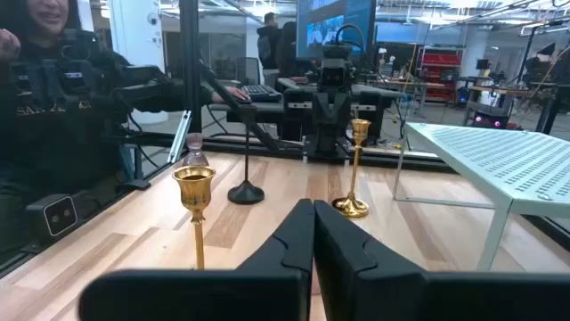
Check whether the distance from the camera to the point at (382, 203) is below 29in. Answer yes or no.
yes

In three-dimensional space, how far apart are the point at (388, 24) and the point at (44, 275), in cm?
434.3cm

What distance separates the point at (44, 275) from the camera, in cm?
32.7cm

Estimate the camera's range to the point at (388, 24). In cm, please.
383.3cm

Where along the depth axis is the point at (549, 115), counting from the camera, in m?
3.367m

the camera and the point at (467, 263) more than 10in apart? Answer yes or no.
yes

